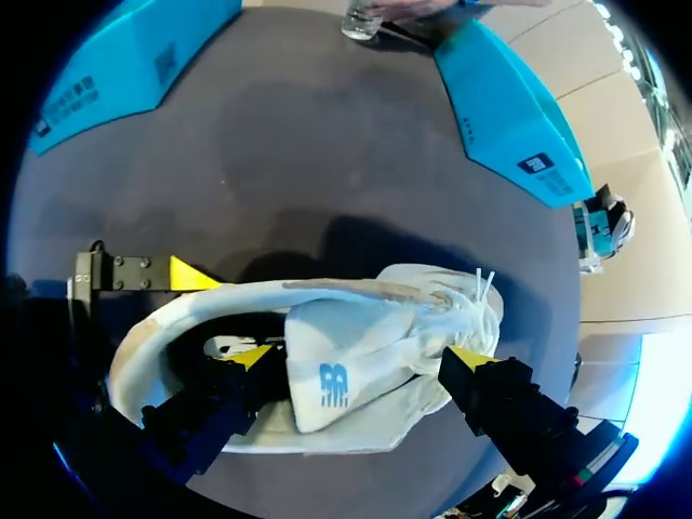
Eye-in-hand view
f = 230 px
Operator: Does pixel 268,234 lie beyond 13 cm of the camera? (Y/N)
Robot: Y
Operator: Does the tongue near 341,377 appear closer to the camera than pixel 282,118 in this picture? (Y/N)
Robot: Y
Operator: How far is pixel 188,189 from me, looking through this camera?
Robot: approx. 14.3 cm
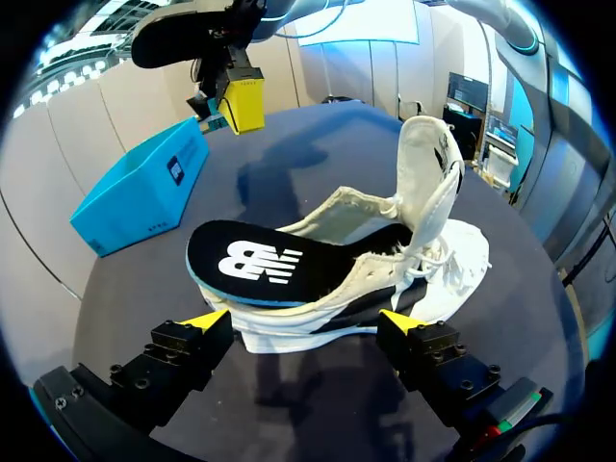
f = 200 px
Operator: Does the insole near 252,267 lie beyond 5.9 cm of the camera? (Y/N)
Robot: Y
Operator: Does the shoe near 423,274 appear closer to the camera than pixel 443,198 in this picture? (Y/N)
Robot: N
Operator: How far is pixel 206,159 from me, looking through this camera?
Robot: approx. 53.1 cm
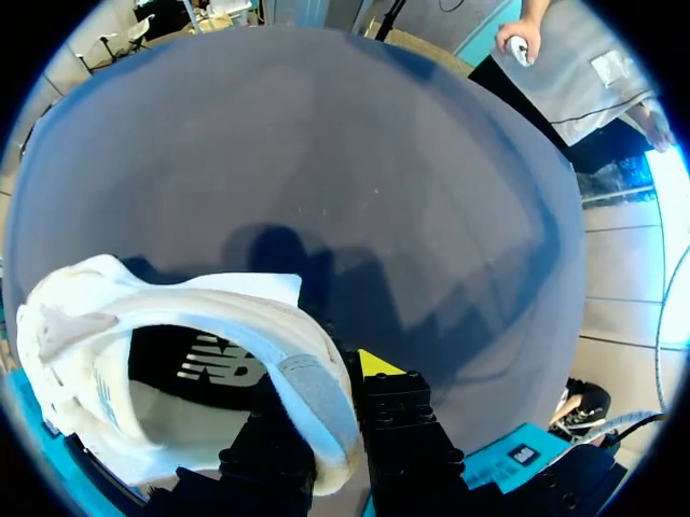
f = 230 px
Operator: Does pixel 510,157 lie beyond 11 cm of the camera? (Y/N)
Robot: Y
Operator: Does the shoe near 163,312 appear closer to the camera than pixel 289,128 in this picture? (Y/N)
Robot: Y
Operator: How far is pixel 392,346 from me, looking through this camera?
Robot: approx. 20.2 cm
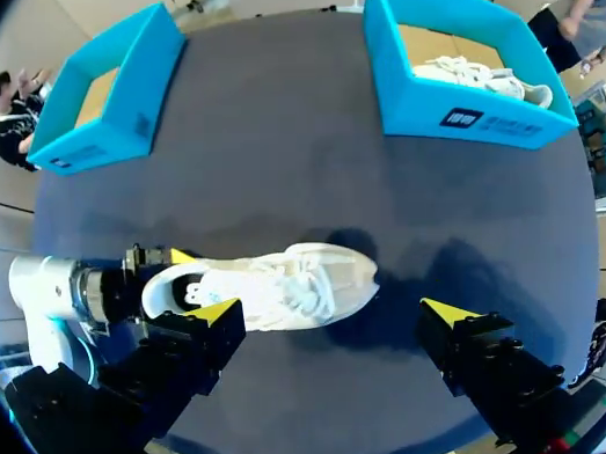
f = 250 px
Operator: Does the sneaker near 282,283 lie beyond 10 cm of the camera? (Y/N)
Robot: Y
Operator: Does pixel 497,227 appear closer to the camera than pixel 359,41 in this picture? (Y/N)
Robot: Y
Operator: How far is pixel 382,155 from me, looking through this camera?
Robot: approx. 34.0 cm
